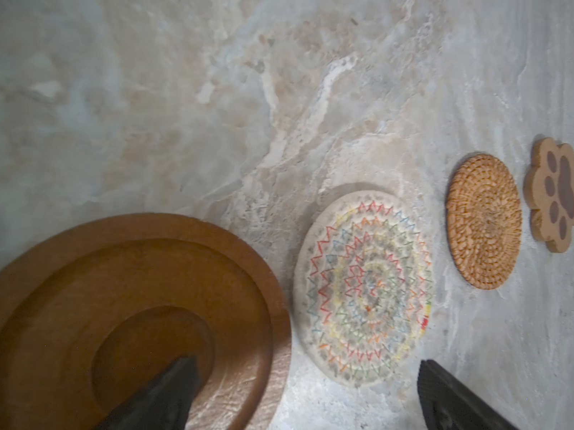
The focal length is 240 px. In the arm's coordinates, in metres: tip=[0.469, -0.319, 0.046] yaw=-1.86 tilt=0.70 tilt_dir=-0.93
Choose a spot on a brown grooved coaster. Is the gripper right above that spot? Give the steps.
Brown grooved coaster: at (124, 297)
Going straight down, the gripper lands at: (282, 344)
Error right in the picture ≈ -0.063 m
Error up in the picture ≈ 0.026 m
Picture right, in the arm's axes = (cos(yaw), sin(yaw)) = (cos(-1.86), sin(-1.86)) = (-0.285, -0.958)
Picture up, in the arm's axes = (-sin(yaw), cos(yaw)) = (0.958, -0.285)
Move = error right × picture right + error up × picture up = -0.063 × (-0.285, -0.958) + 0.026 × (0.958, -0.285) = (0.043, 0.053) m
Target = tip + move = (0.469, -0.319) + (0.043, 0.053) = (0.512, -0.266) m
Length of the move = √(0.043² + 0.053²) = 0.068 m
Lined up (within 0.02 m)? 0.068 ≥ 0.02, so no
